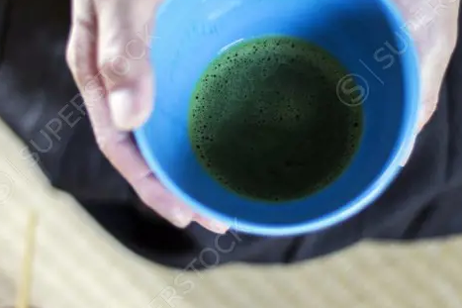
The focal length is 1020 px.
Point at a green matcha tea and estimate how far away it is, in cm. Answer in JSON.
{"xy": [274, 119], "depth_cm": 47.3}
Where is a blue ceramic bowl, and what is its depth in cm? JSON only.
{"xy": [295, 13], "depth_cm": 45.6}
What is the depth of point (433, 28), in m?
0.485
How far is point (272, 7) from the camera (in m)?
0.454
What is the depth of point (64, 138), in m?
0.552
